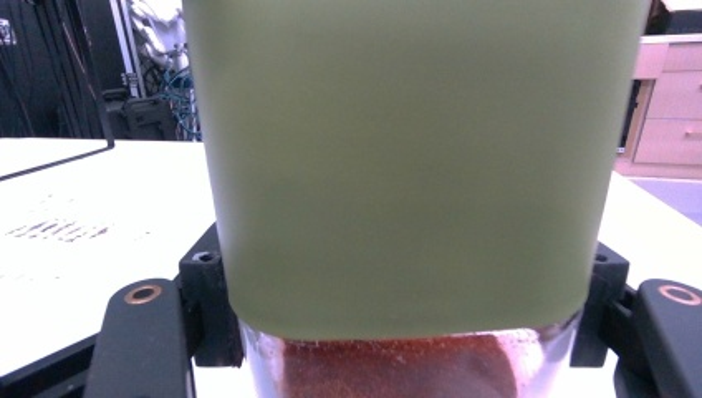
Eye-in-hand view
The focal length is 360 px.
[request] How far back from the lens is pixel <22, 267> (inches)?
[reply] 8.3 inches
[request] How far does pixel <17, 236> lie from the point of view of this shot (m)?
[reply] 0.250 metres
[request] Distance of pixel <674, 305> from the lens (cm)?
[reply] 6.8 centimetres
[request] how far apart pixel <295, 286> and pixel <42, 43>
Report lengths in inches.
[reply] 88.8 inches
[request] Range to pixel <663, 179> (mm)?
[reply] 2001 millimetres
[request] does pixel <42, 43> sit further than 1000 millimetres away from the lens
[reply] yes
